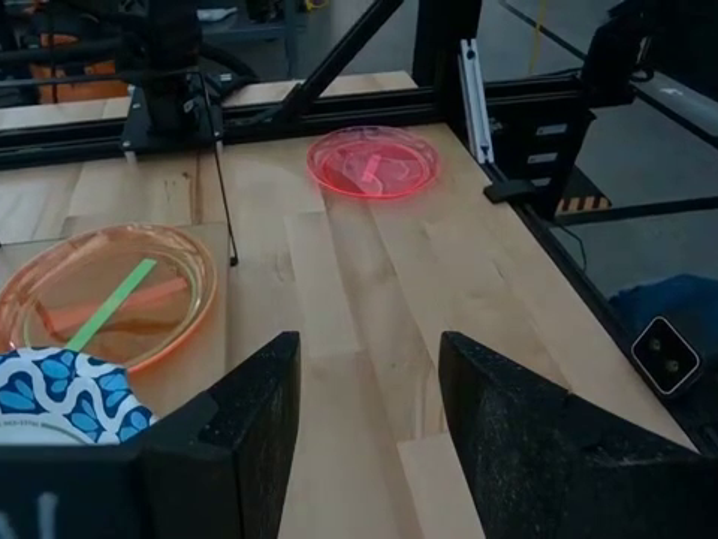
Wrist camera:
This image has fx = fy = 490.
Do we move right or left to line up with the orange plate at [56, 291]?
left
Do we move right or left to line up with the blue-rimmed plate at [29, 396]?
left
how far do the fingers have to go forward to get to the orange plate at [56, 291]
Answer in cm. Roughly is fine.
about 24cm
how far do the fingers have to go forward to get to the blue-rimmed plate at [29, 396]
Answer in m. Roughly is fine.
about 0.11m
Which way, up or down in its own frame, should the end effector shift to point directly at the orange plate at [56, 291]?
down
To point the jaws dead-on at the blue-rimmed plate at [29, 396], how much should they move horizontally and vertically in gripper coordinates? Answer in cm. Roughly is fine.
17cm left / 9cm down
